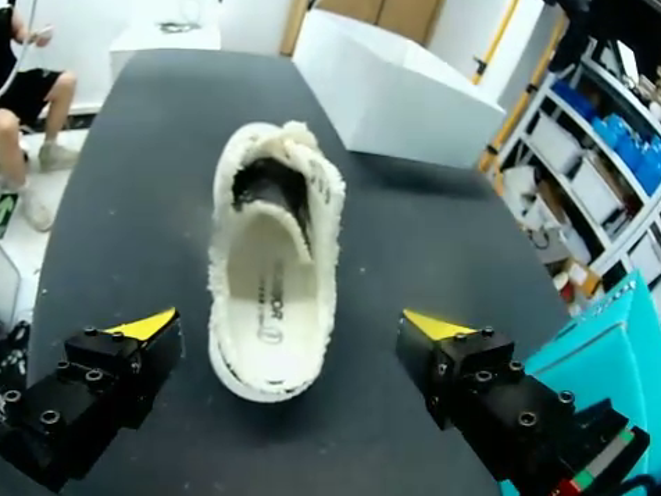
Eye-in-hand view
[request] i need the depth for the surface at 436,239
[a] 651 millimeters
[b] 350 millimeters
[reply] [b] 350 millimeters
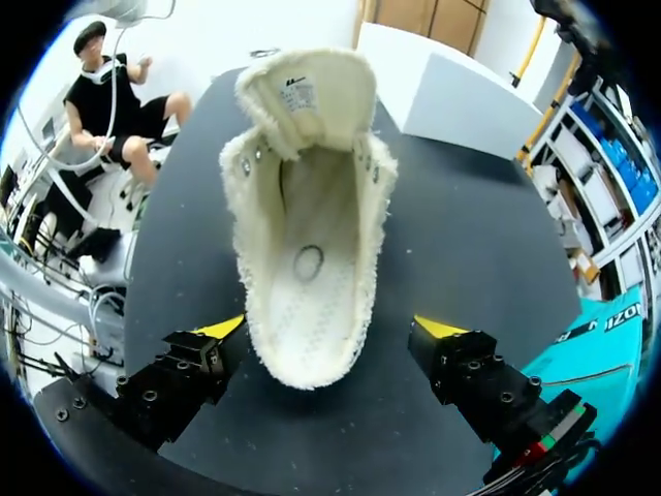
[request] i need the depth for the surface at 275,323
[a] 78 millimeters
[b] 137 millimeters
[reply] [b] 137 millimeters
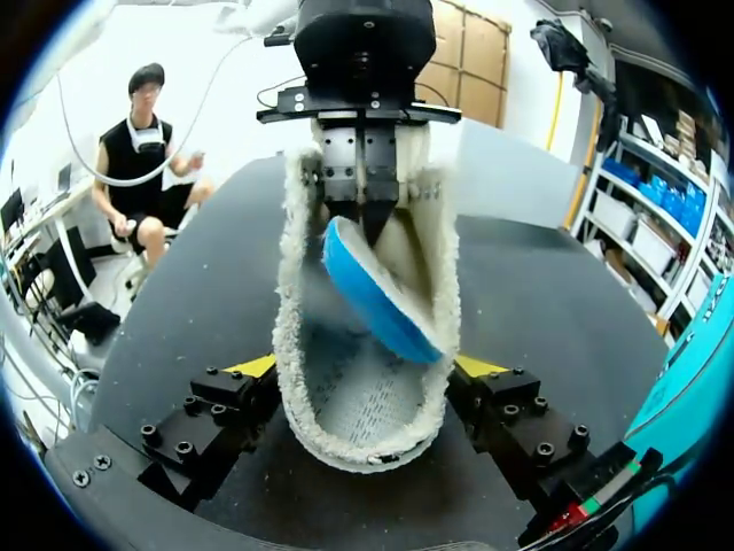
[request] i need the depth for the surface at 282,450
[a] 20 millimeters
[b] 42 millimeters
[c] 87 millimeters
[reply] [c] 87 millimeters
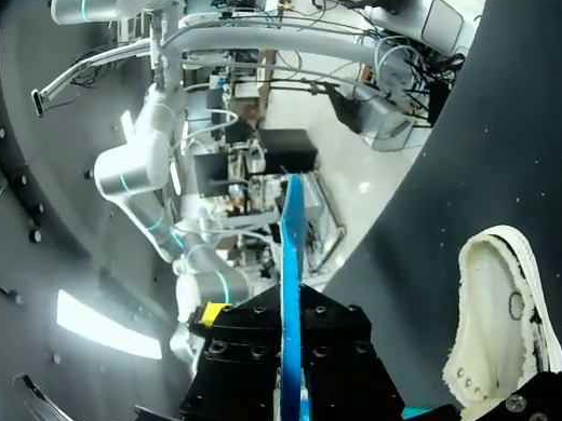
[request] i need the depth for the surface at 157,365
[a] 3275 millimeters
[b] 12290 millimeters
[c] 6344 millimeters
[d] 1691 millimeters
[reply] [a] 3275 millimeters
